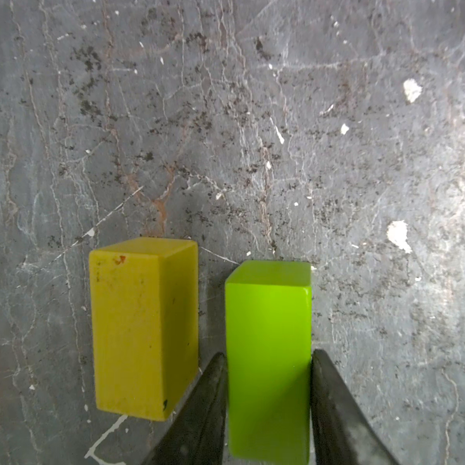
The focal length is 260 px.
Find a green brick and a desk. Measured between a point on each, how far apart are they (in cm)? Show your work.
Green brick: pixel (267, 314), depth ≈ 8.3 cm
Desk: pixel (421, 141), depth ≈ 9.8 cm
Gap across the image ≈ 8.1 cm
Depth gap = 9.8 − 8.3 = 1.5 cm
Total distance = √(gap across the image² + depth gap²) = √(8.1² + 1.5²) = 8.2 cm
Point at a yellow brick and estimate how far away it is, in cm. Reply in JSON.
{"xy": [143, 326], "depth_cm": 9.1}
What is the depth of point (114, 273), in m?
0.09
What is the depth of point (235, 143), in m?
0.11
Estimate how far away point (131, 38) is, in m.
0.11
